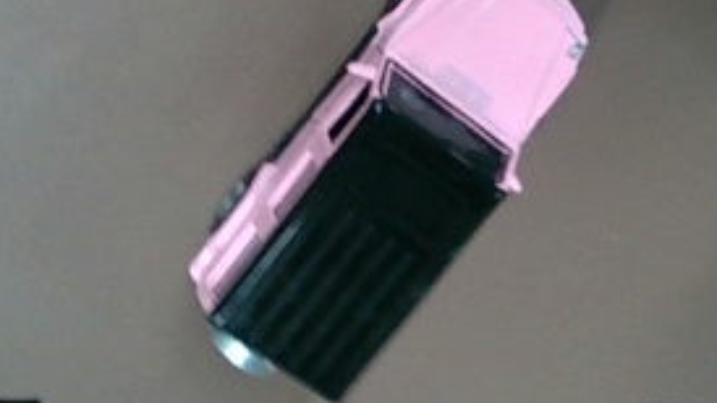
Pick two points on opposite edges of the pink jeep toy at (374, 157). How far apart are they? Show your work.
True size ≈ 5.8 cm
Edge pixels: (311, 106), (470, 235)
Size in the image = √((470 - 311)² + (235 - 106)²) = 205 px
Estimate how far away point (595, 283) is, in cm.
31.8
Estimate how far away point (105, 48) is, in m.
0.284
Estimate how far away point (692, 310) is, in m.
0.324
